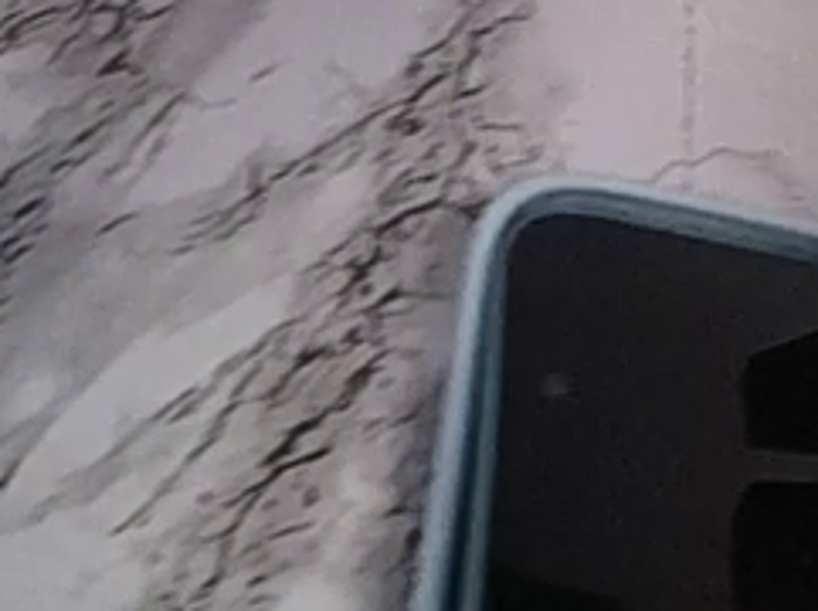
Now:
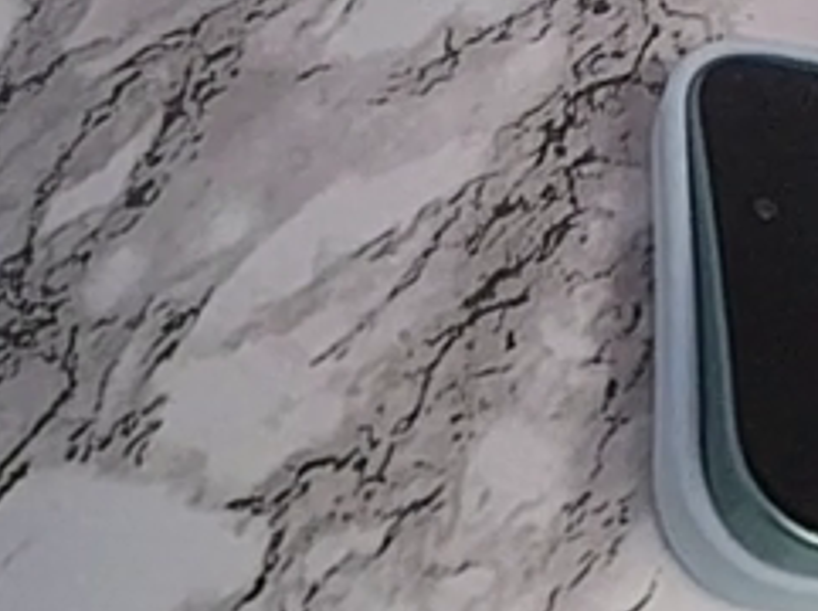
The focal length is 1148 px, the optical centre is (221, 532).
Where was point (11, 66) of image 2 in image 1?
out of view
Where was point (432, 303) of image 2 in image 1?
[232, 464]
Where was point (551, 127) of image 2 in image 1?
[357, 264]
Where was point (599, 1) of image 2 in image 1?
[410, 121]
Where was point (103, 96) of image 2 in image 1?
out of view
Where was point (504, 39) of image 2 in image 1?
[311, 171]
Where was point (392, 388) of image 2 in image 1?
[192, 554]
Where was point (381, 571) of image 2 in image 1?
out of view
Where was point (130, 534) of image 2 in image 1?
out of view
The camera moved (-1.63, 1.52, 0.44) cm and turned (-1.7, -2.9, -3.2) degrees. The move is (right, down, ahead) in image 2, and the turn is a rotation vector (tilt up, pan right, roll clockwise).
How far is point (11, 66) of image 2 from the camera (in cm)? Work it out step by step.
In image 1: out of view, so can't triangulate
Depth by eye ≈ 15.0 cm
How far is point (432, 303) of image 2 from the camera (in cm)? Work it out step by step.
In image 1: (232, 464)
Lens distortion: small
Without the rotation = (232, 464) rotated by (1.7, 2.9, 3.2) degrees = (295, 432)
Parallax in x = 295 - 432 = -137 px
Pixels from centre = 295 - 221 = 74 px
Depth = (focal length · move right - pixels from centre · move ahead) / parallax = (1148 · (-1.63) - 74 · 0.44) / (-137) = (-1871.24 - 32.56) / (-137) = -1903.8 / (-137) = 13.9 cm
